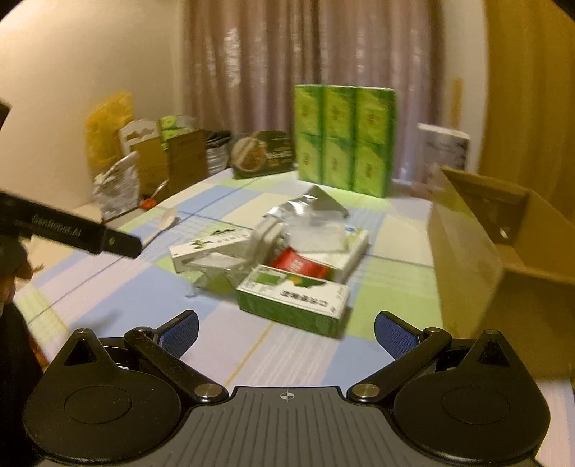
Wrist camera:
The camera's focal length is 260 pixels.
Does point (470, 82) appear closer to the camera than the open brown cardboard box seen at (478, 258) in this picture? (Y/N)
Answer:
N
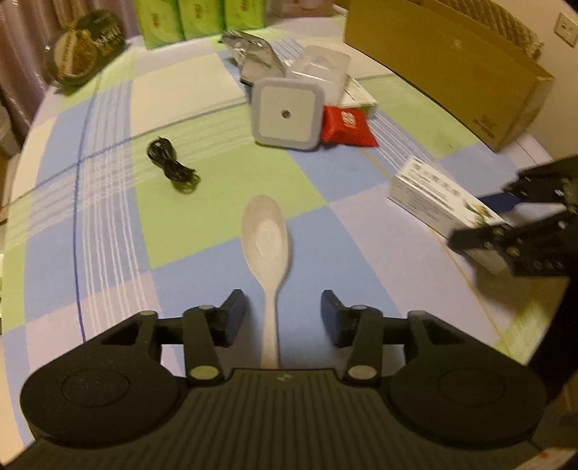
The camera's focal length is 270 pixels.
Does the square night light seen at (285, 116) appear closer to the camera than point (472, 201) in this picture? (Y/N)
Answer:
N
